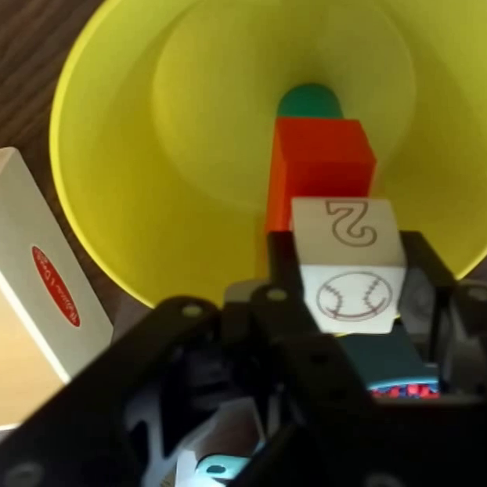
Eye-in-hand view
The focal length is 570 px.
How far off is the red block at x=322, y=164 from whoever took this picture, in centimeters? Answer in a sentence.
I'd estimate 17.5 centimetres.
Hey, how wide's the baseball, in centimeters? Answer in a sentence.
It measures about 2.1 centimetres.
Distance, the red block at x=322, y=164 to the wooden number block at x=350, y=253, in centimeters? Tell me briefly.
Estimated: 3.3 centimetres.
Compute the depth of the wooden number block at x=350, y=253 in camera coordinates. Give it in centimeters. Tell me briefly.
15.5 centimetres from the camera.
